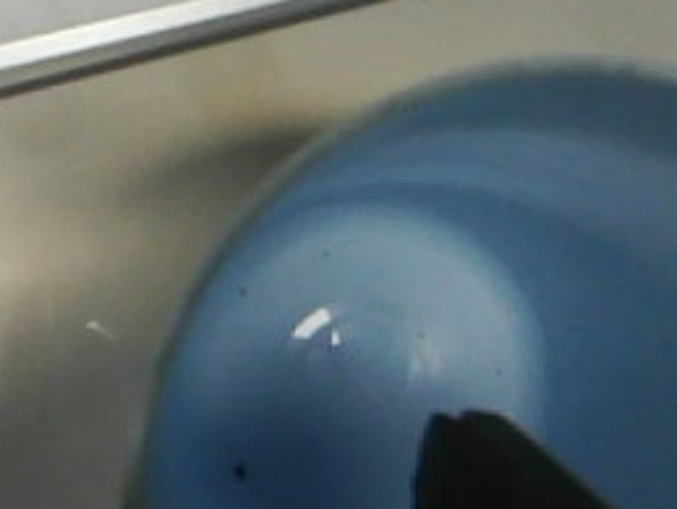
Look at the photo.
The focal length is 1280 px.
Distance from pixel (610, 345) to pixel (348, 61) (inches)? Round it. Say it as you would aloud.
Two inches.
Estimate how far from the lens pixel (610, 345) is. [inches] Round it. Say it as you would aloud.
Seven inches.
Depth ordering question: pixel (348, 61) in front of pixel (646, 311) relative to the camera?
No.
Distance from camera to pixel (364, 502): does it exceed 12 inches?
No.
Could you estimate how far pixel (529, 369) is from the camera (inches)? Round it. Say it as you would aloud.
Seven inches.
